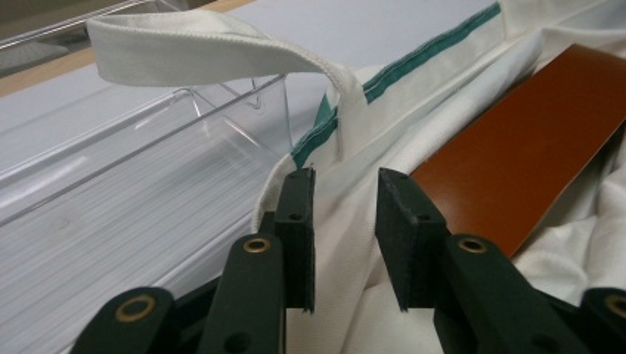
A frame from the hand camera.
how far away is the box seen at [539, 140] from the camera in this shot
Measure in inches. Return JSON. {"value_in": 5.3}
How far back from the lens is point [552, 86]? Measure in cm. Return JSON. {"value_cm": 16.9}
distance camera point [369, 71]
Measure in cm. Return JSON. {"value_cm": 28.6}
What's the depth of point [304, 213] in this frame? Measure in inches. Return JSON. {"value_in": 3.0}
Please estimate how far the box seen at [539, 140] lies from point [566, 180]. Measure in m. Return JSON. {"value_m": 0.028}
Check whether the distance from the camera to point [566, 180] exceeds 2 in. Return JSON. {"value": true}
